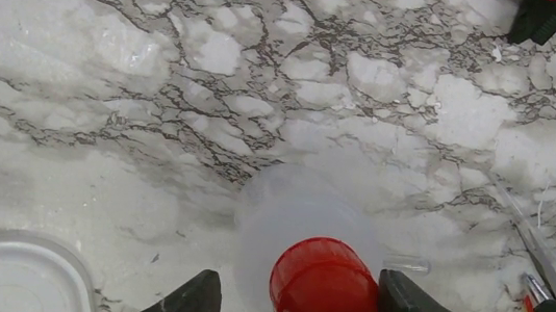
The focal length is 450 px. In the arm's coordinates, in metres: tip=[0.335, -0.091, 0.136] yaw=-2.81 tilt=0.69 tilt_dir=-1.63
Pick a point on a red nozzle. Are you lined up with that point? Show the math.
Red nozzle: at (324, 287)
Spot straight below the gripper: (301, 279)
Offset right in the picture ~ 0.004 m
Offset up in the picture ~ 0.002 m
Picture right, in the arm's axes = (cos(yaw), sin(yaw)) = (cos(-2.81), sin(-2.81)) = (-0.946, -0.326)
Picture up, in the arm's axes = (-sin(yaw), cos(yaw)) = (0.326, -0.946)
Move = offset right * picture right + offset up * picture up = 0.004 * (-0.946, -0.326) + 0.002 * (0.326, -0.946) = (-0.003, -0.003) m
New position = tip + move = (0.335, -0.091) + (-0.003, -0.003) = (0.332, -0.094) m
Length of the move = sqrt((-0.003)**2 + (-0.003)**2) = 0.004 m
Lined up (within 0.02 m)? 0.004 < 0.02, so yes
